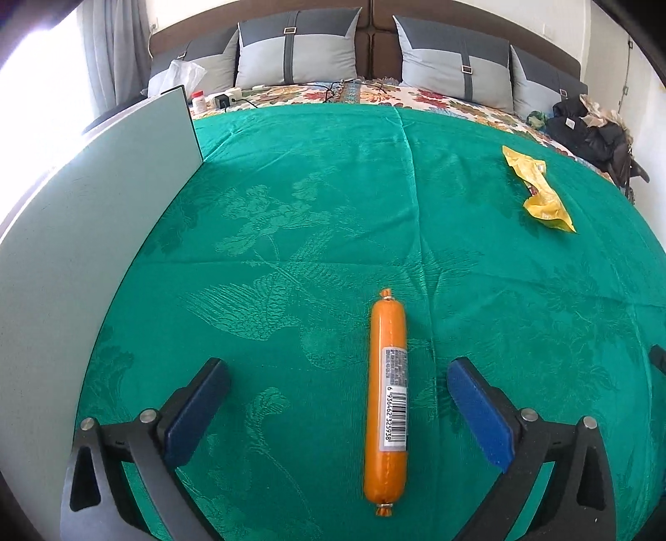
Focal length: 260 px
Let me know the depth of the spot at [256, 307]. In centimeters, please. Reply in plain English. The spot at [256, 307] appears at a camera distance of 13.3 cm.
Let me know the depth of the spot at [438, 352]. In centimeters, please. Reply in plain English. The spot at [438, 352] appears at a camera distance of 11.6 cm.
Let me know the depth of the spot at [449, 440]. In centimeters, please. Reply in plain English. The spot at [449, 440] appears at a camera distance of 9.0 cm.
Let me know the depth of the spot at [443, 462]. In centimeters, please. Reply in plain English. The spot at [443, 462] appears at a camera distance of 8.4 cm.
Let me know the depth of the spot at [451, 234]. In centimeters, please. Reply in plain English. The spot at [451, 234] appears at a camera distance of 16.4 cm.
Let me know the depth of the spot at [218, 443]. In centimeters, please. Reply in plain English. The spot at [218, 443] appears at a camera distance of 9.0 cm.
